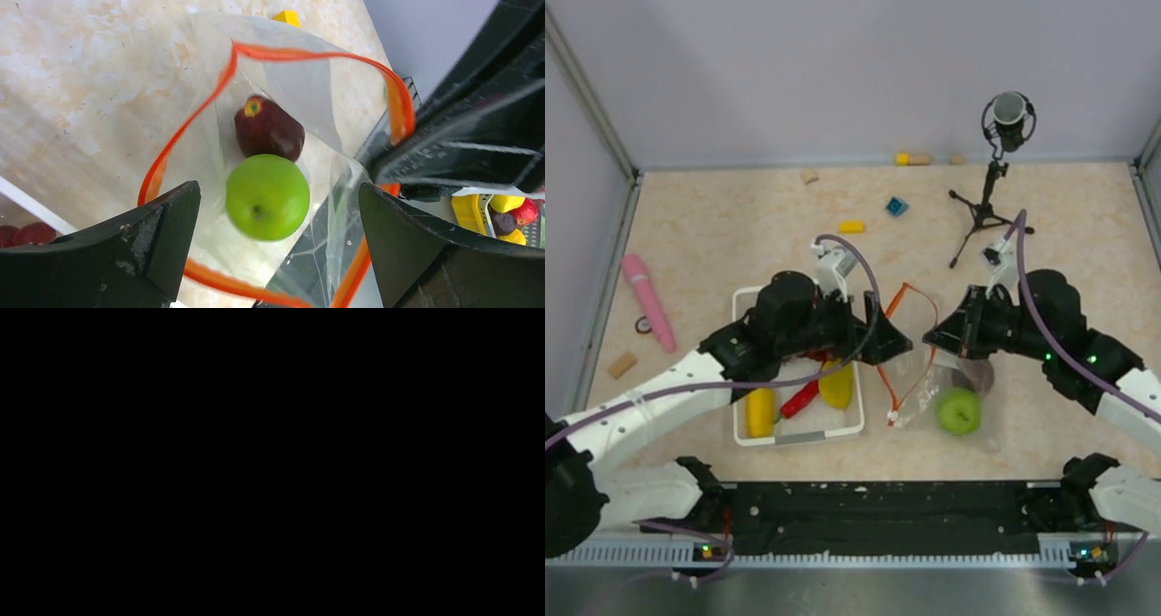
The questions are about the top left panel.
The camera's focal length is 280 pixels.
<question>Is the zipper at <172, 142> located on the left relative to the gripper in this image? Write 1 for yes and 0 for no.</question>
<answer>1</answer>
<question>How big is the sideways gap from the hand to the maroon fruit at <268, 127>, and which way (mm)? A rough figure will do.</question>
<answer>Measured sideways from the fingers, the position of the maroon fruit at <268, 127> is 9 mm to the left.</answer>
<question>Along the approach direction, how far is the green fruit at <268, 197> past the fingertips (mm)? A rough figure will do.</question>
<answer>In the pointing direction, the distance still to close between the jaws and the green fruit at <268, 197> is 42 mm.</answer>
